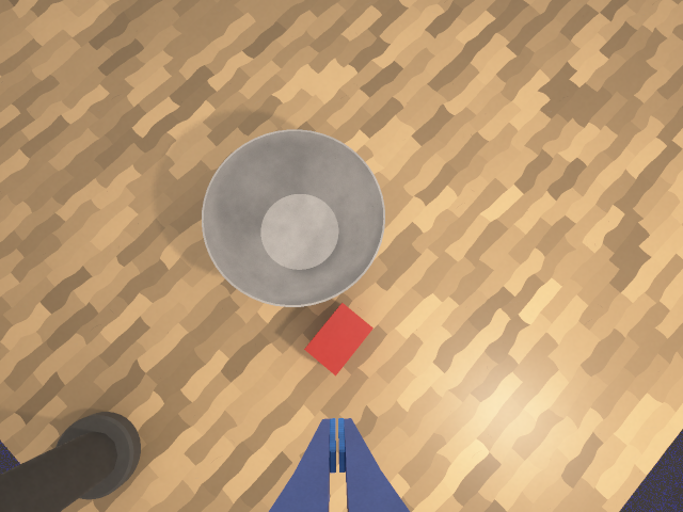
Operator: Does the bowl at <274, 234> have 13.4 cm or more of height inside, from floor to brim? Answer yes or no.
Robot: No.
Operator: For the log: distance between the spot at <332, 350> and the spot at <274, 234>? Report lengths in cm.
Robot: 16.8
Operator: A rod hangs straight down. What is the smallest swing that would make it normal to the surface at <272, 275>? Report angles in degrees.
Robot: 52
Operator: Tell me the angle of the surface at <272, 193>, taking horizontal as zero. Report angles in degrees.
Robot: 50
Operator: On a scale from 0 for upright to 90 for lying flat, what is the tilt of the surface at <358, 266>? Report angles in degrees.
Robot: 26
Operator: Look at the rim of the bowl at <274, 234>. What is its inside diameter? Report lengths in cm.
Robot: 19.7
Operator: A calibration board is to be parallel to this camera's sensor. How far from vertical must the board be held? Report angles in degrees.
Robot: 81
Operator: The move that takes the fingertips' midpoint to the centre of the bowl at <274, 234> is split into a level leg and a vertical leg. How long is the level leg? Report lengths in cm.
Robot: 16.3
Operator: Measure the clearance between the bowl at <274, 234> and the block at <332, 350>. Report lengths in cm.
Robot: 2.0
